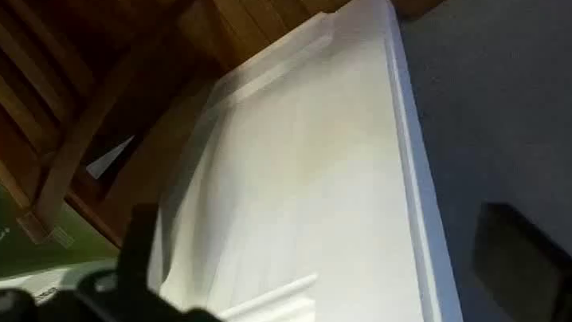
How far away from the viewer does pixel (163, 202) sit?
1.077 m
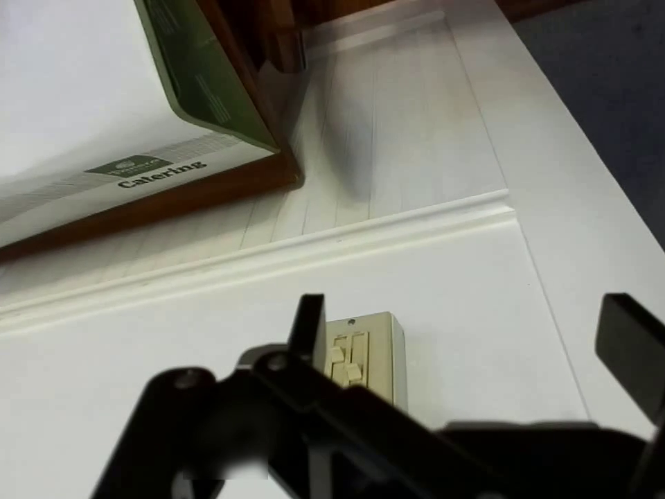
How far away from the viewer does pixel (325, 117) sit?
0.894 m
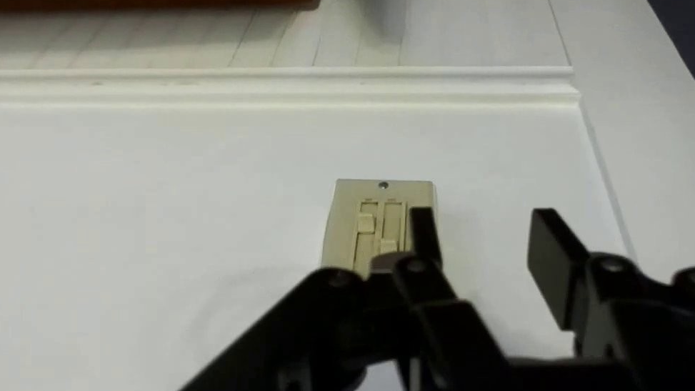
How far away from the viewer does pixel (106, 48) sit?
0.588 m
